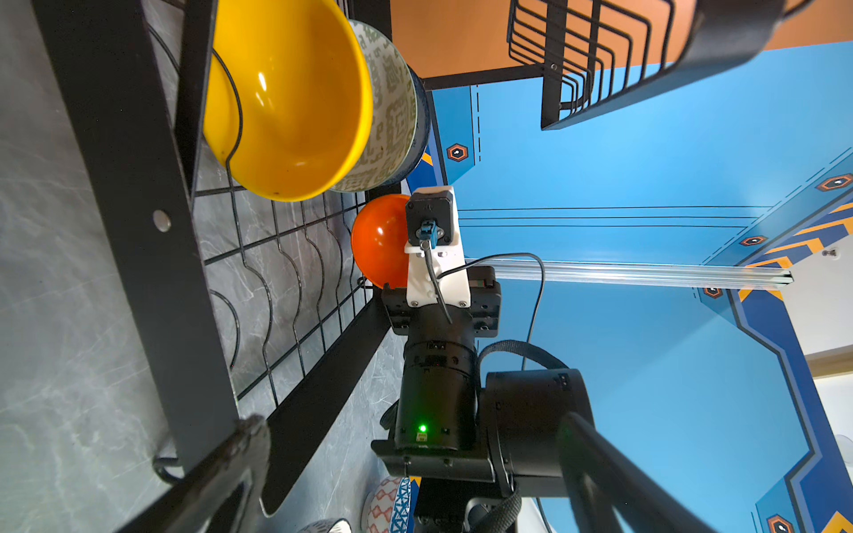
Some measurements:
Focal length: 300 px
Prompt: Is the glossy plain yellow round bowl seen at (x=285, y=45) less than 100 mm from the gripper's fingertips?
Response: No.

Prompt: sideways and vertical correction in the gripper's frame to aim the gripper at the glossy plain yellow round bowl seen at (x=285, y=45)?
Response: Left by 73 mm, up by 115 mm.

